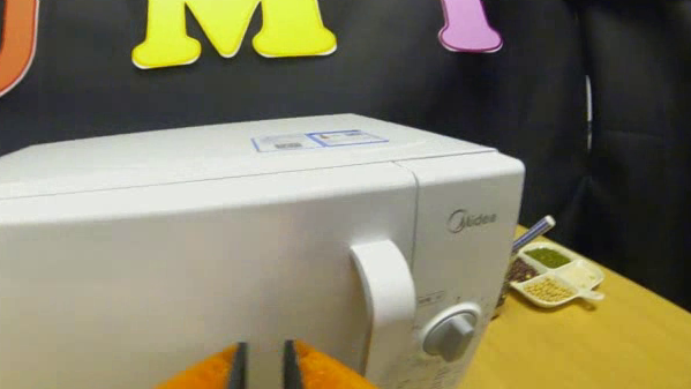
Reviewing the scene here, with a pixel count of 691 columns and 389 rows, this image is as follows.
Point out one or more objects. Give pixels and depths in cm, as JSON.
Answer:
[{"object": "door handle", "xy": [384, 286], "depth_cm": 15.0}, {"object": "white microwave", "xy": [186, 269], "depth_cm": 14.1}, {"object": "dial", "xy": [455, 330], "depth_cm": 19.4}]

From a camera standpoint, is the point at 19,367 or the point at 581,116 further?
the point at 581,116

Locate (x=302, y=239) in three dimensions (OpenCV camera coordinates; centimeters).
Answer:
(-1.8, 2.2, 15.4)

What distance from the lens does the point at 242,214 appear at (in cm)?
14.1

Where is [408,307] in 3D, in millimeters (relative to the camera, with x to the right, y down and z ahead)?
(29, 55, 153)

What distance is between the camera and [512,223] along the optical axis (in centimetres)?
19.6

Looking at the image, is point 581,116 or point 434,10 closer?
point 434,10

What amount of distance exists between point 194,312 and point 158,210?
0.193 ft

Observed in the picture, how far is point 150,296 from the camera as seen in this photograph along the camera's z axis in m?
0.141

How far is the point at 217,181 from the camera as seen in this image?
0.145 metres

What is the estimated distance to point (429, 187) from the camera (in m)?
0.168

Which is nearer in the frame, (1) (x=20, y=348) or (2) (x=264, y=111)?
(1) (x=20, y=348)

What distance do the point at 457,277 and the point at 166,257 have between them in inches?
5.86

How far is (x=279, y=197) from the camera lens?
14.5 cm

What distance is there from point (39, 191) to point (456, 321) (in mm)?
233

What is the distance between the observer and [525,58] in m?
0.713

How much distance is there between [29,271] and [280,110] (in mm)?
531

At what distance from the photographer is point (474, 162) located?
7.30 inches
